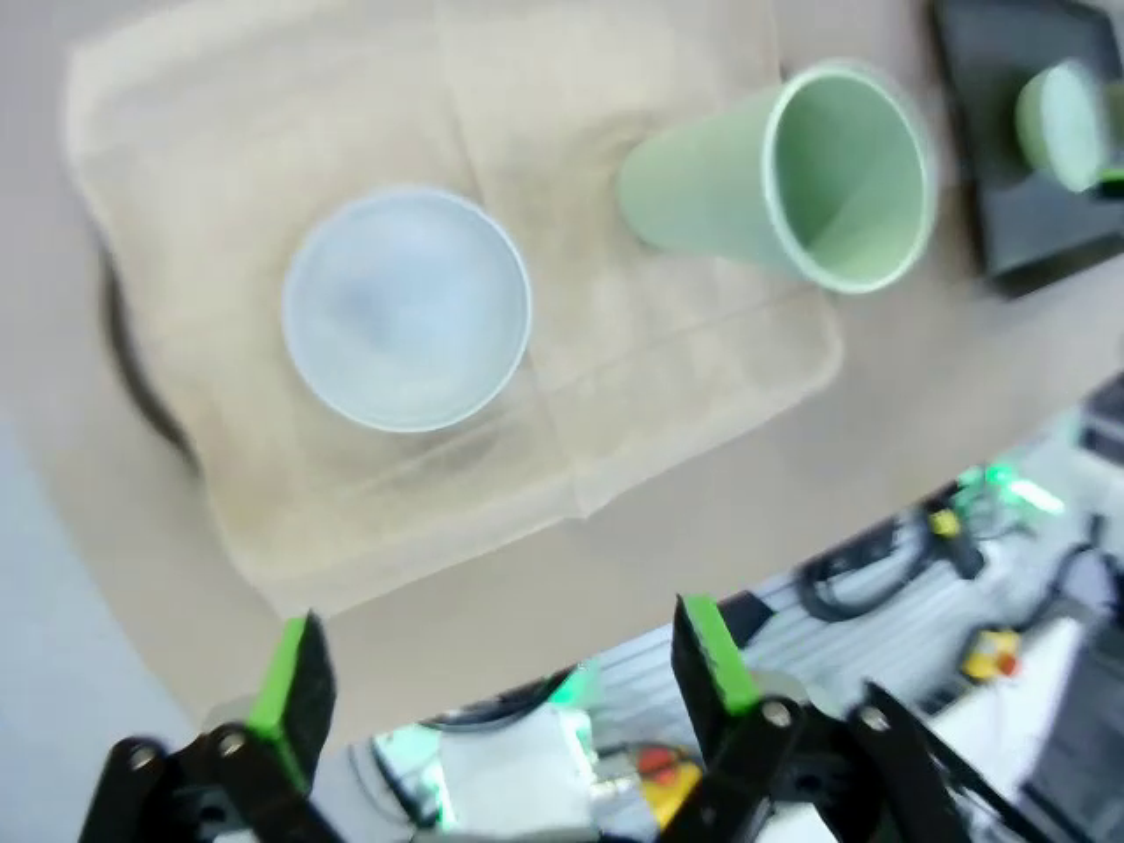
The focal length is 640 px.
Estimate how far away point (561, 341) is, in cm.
35.4
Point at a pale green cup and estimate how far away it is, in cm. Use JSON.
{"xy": [810, 180], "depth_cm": 26.1}
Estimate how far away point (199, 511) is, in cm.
34.4
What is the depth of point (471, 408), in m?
0.32
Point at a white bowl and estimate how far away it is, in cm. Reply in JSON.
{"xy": [408, 288], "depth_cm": 31.7}
